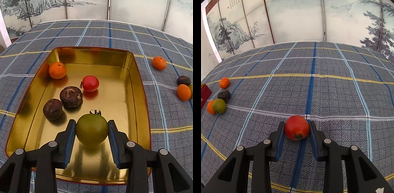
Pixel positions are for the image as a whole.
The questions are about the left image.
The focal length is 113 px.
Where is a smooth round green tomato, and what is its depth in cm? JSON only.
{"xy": [92, 129], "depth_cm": 10.1}
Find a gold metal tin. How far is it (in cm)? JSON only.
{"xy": [136, 71], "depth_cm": 19.0}
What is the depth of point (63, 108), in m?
0.190
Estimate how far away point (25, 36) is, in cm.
42.5
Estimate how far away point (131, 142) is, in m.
0.075
